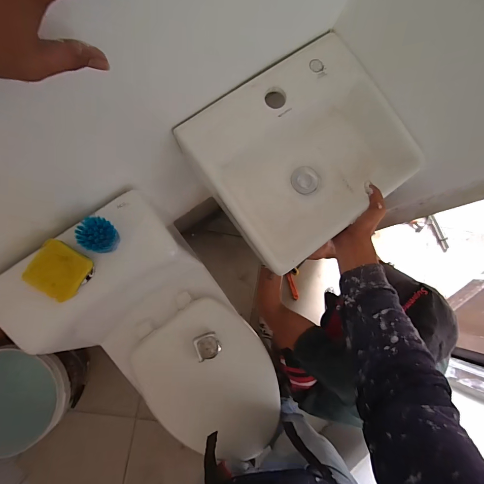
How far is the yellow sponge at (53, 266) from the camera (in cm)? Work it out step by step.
Edges: (33, 256), (80, 286)
True size ≈ 8.9 cm
Apparent size = √((80 - 33)² + (286 - 256)²) = 56 px
Focal length ≈ 300 px
Depth = focal length × true size / apparent size = 300 × 8.9 / 56 = 47.7 cm
